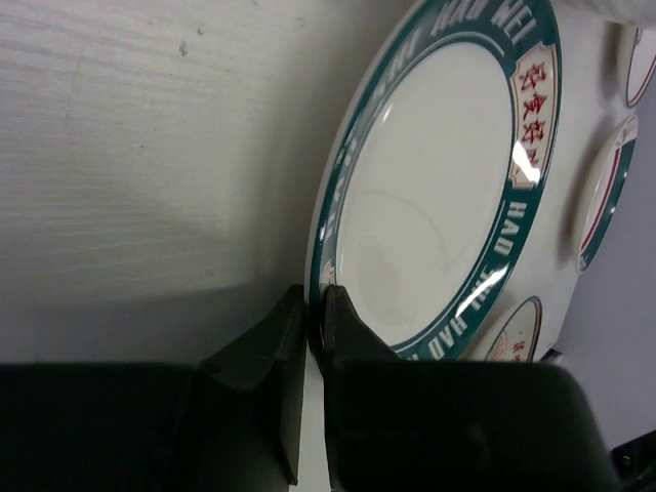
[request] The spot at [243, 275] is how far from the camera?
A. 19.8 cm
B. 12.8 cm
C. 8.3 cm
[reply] B. 12.8 cm
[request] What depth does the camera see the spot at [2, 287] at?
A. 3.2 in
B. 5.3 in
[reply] A. 3.2 in
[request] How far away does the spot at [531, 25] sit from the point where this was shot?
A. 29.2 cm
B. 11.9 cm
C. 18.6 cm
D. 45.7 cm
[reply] C. 18.6 cm
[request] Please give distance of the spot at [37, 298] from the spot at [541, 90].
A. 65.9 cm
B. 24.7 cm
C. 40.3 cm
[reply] B. 24.7 cm
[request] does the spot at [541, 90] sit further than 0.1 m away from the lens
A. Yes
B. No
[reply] A. Yes
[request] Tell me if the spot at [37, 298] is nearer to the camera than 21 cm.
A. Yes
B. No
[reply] A. Yes
